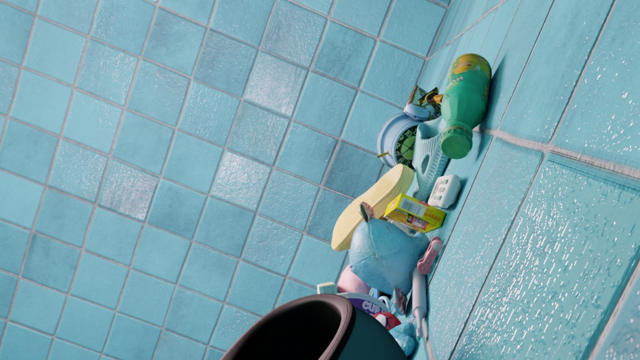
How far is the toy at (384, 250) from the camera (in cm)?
98.2
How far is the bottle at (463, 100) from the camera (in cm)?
93.5
